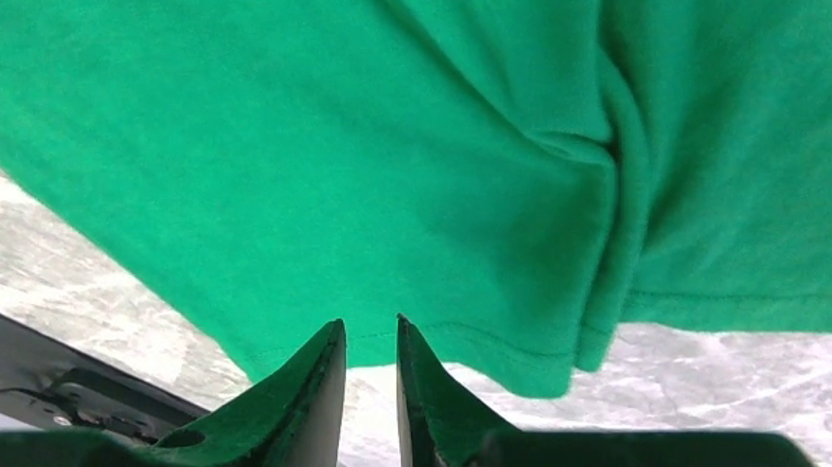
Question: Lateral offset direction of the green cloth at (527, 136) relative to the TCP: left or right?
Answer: Right

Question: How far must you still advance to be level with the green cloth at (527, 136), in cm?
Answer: 4 centimetres

